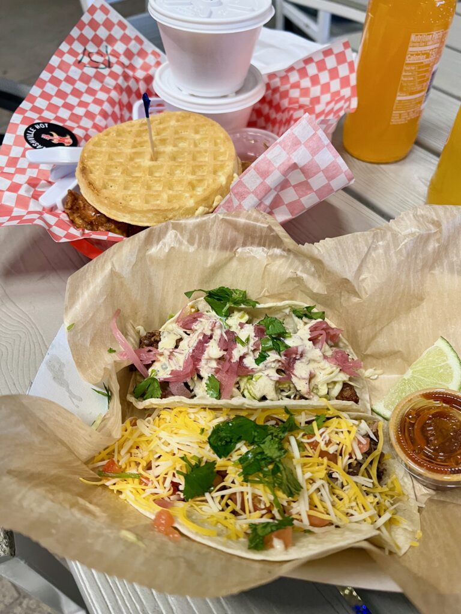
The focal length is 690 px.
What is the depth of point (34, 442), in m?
0.34
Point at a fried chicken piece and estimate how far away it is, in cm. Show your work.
Position in the image: (93, 216)
Endpoints: (65, 202), (133, 234)
Apparent size = sqrt((133 - 65)^2 + (234 - 202)^2) = 75 px
Physical size ≈ 5.2 cm
Depth = focal length * physical size / apparent size = 690 * 5.2 / 75 = 47.8 cm
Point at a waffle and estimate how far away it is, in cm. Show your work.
Position in the image: (159, 177)
Endpoints: (78, 181), (236, 156)
Apparent size = sqrt((236 - 78)^2 + (181 - 156)^2) = 160 px
Physical size ≈ 11.2 cm
Depth = focal length * physical size / apparent size = 690 * 11.2 / 160 = 48.3 cm
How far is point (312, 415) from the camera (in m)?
0.38
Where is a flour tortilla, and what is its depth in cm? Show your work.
Position in the image: (326, 536)
Endpoints: (136, 509), (416, 509)
Apparent size = 416 - 136 = 280 px
Physical size ≈ 13.6 cm
Depth = focal length * physical size / apparent size = 690 * 13.6 / 280 = 33.5 cm
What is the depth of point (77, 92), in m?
0.56
